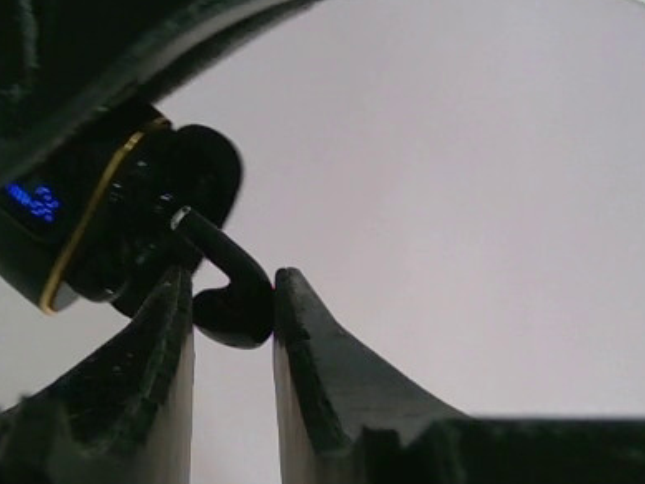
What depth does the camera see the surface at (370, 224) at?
82.3 cm.

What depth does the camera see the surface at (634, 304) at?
87.1 cm.

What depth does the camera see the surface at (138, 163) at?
14.1 cm.

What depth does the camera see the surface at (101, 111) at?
12.7 cm.

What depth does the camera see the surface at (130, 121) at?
13.9 cm.

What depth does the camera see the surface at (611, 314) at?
86.5 cm.

